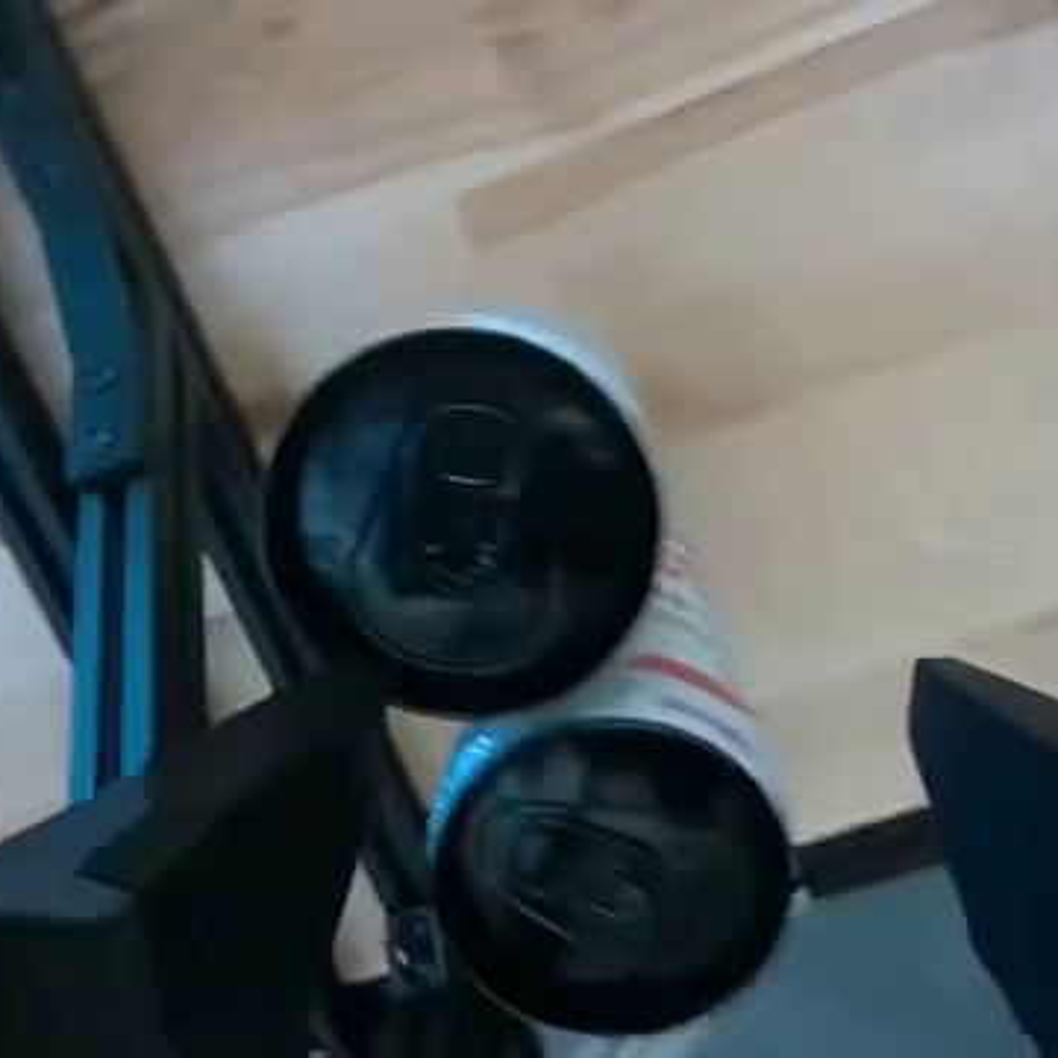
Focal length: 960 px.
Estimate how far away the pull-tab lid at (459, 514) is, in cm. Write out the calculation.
True size: about 5.5 cm
Opposite edges: (304, 409), (627, 628)
Size in pixels = sqrt((627 - 304)^2 + (628 - 409)^2) = 390 px
Distance = focal length * true size / size in pixels = 960 * 5.5 / 390 = 13.5 cm
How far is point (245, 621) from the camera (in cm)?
28.6
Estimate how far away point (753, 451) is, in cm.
28.2
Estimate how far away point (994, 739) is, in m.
0.09
